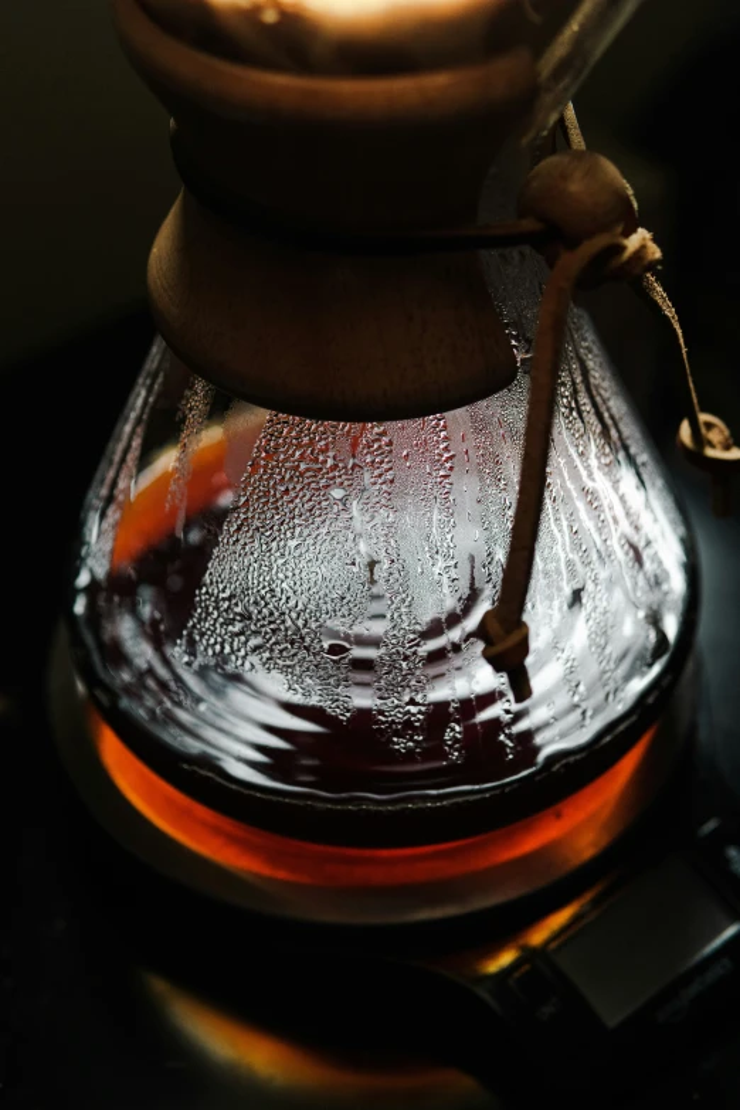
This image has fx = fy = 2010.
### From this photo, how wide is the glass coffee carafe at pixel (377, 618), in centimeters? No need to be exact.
13

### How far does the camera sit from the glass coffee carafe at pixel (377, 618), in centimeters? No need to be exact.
42

